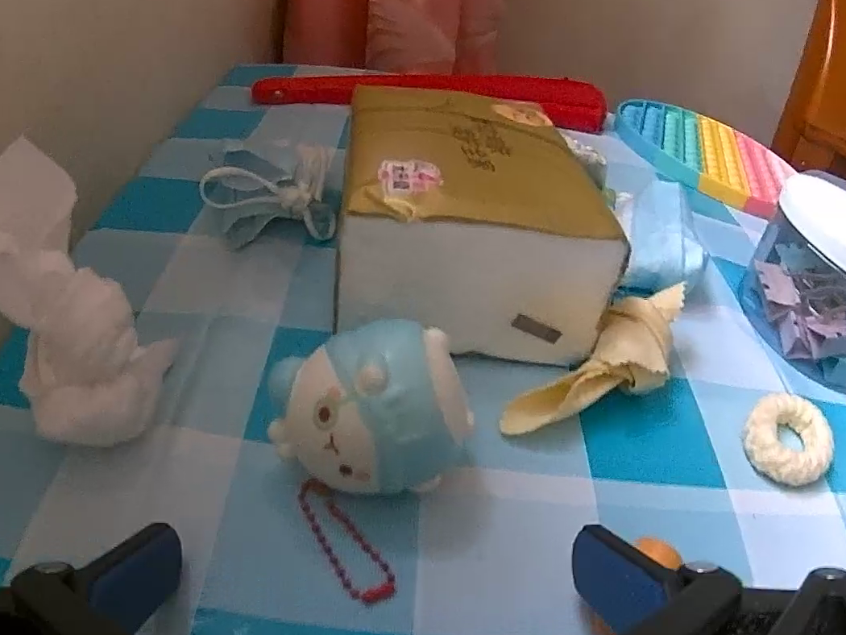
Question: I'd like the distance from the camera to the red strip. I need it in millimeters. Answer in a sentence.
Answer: In this image, the depth of the red strip is roughly 423 mm.

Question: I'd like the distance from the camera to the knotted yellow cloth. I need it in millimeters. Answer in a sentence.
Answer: In this image, the depth of the knotted yellow cloth is roughly 192 mm.

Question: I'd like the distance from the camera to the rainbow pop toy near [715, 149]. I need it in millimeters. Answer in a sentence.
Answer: In this image, the depth of the rainbow pop toy near [715, 149] is roughly 434 mm.

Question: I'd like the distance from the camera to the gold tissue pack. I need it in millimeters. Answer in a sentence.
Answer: In this image, the depth of the gold tissue pack is roughly 179 mm.

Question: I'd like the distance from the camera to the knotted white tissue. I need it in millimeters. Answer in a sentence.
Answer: In this image, the depth of the knotted white tissue is roughly 151 mm.

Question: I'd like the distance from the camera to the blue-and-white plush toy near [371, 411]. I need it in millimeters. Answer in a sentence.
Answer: In this image, the depth of the blue-and-white plush toy near [371, 411] is roughly 145 mm.

